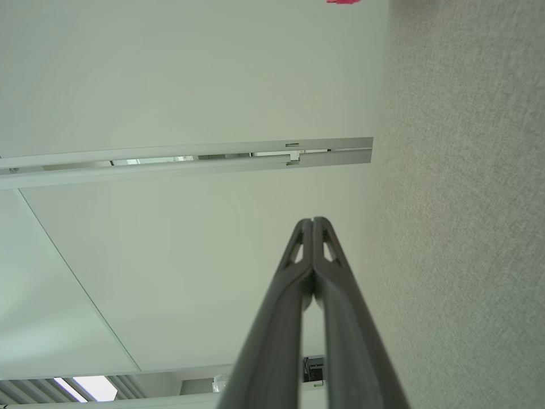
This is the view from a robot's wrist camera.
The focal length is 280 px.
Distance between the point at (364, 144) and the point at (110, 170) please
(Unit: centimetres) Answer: 68.8 centimetres
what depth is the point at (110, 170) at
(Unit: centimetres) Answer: The depth is 79.1 centimetres.
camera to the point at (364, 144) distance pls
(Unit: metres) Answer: I'd estimate 0.745 metres.
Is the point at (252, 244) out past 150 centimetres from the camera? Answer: Nope.
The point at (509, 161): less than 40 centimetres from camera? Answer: Yep.
